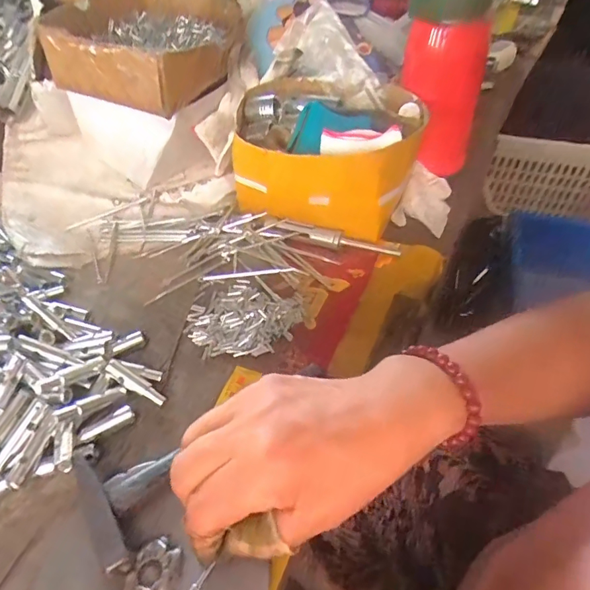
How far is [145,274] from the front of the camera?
1.457 feet

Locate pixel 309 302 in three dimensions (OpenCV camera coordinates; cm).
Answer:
(1.2, 0.7, 39.9)

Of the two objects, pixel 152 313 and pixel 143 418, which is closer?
pixel 143 418

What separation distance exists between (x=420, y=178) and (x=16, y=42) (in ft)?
1.977

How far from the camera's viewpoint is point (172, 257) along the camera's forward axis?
0.455m

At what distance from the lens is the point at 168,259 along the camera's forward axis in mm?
455

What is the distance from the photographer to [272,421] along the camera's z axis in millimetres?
237

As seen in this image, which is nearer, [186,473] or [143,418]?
[186,473]

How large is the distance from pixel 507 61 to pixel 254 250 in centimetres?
54.4

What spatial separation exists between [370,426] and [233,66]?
413mm

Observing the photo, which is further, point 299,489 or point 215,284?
point 215,284

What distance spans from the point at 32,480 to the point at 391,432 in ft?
0.780

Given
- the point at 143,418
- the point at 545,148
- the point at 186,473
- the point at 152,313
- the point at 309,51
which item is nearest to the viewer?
the point at 186,473

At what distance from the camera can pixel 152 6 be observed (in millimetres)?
565

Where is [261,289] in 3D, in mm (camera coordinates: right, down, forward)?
(-30, -5, 414)

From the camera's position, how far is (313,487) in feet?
0.731

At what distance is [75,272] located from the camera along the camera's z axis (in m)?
0.441

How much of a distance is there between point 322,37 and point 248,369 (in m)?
0.350

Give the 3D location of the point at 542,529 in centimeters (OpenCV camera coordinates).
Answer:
(16.1, 15.2, 30.1)

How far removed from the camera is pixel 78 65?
17.77 inches

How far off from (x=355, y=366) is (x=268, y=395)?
0.131 meters

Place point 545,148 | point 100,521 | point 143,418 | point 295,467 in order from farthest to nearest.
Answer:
point 545,148, point 143,418, point 100,521, point 295,467

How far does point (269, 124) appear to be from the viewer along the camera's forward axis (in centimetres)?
46.1
